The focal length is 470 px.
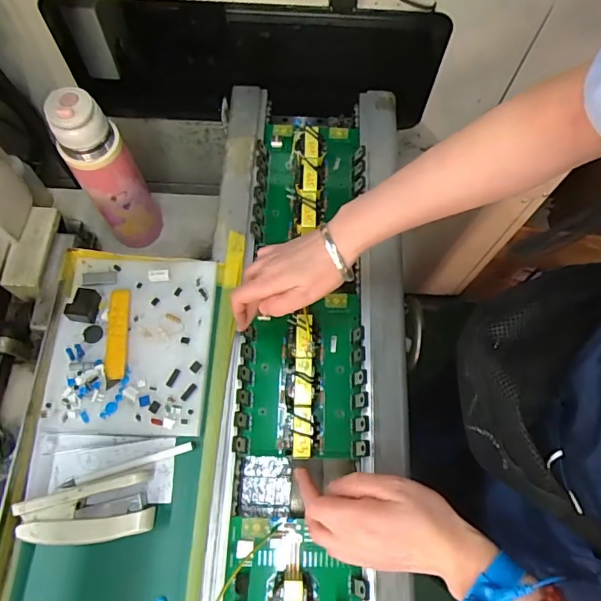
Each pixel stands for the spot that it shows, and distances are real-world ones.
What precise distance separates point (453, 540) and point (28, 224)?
595 millimetres

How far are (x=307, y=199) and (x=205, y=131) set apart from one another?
28.0 centimetres

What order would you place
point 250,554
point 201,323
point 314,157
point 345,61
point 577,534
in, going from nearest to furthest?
1. point 577,534
2. point 250,554
3. point 201,323
4. point 314,157
5. point 345,61

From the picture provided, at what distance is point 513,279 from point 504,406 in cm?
85.6

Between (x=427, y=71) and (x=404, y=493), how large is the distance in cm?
86.0

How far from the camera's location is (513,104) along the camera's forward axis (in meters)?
0.359

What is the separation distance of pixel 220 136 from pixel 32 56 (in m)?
0.256

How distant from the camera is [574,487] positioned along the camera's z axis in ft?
1.212

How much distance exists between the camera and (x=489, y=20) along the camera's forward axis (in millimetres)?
539

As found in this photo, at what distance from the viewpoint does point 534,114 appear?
344mm

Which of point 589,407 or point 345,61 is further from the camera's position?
point 345,61

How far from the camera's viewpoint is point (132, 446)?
46.6 cm

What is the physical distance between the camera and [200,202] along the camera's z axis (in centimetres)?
69.3

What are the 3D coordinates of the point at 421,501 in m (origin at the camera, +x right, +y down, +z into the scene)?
(0.089, 0.147, 0.347)

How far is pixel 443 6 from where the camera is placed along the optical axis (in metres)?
0.527

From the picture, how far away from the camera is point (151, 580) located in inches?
16.89

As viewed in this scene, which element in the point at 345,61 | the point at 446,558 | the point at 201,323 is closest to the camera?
the point at 446,558

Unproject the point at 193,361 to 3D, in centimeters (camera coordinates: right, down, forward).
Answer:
(-10.9, 6.2, 48.4)

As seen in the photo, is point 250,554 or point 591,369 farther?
point 250,554

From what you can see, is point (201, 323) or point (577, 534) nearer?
point (577, 534)

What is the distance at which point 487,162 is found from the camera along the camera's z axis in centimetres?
36.1

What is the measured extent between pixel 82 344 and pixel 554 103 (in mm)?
471

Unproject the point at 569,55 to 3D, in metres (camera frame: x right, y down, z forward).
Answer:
(0.337, -0.306, 0.594)
